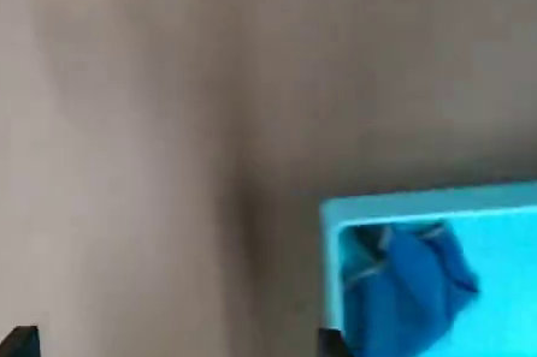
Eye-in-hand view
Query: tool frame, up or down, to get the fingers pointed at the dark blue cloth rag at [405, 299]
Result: down
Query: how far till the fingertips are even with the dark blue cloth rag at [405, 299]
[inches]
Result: about 10.9in
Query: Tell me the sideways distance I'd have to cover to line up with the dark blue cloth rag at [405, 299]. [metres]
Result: right: 0.192m
